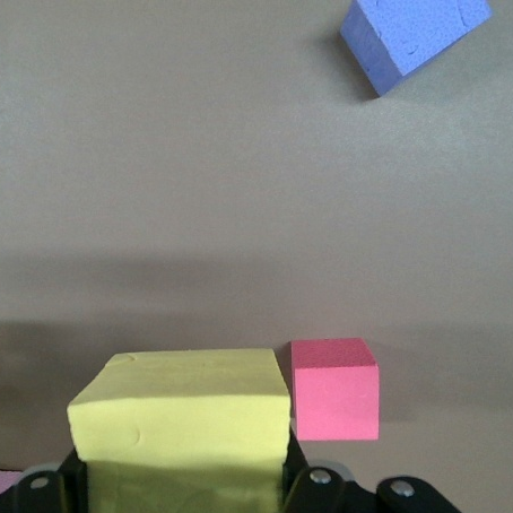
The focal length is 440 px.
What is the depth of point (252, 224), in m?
0.361
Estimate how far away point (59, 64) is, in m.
0.355
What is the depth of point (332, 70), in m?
0.332
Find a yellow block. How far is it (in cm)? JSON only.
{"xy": [181, 432], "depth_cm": 12.1}
